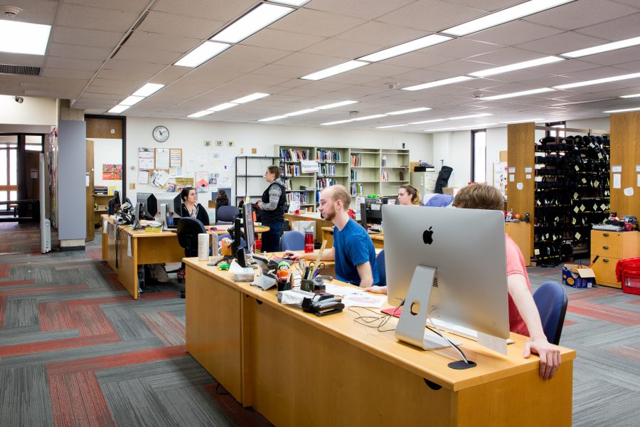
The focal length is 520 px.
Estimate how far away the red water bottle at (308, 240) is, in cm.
427.7
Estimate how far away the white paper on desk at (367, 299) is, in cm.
276.4
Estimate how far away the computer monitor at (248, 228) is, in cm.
388.1
